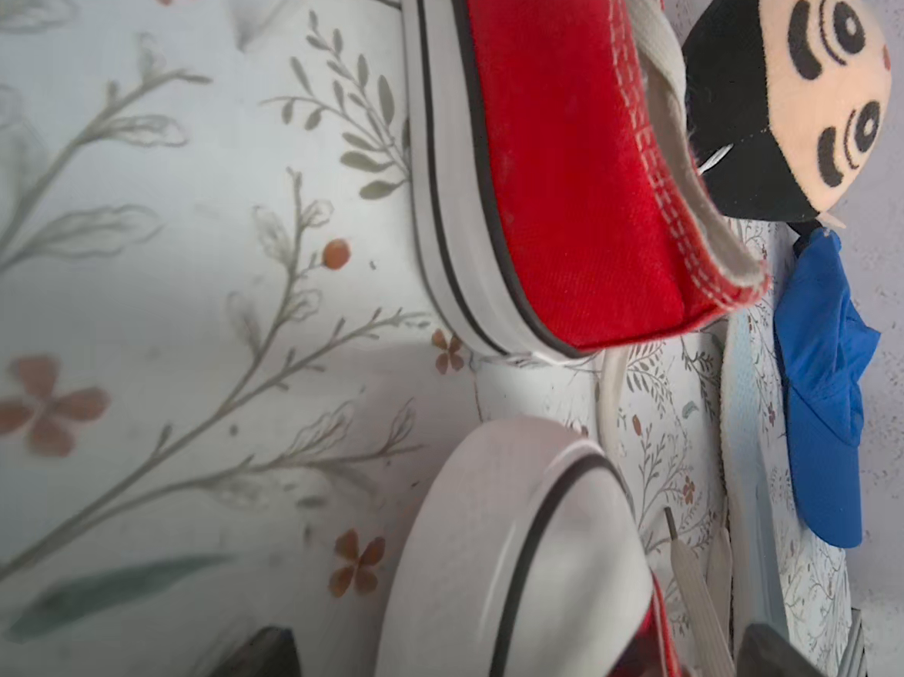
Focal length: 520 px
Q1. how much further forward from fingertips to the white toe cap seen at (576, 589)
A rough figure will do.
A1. about 1 centimeter

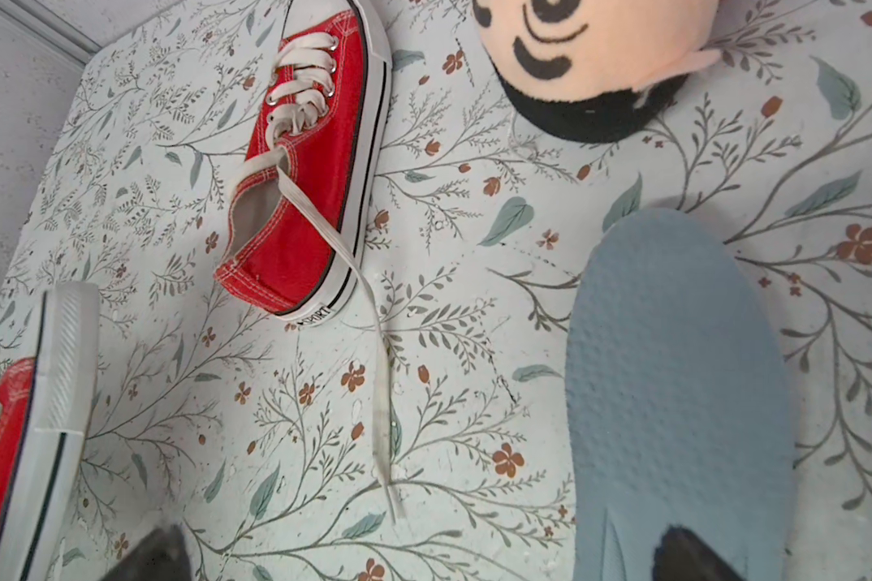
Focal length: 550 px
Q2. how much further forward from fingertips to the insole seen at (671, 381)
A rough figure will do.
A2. about 11 centimeters

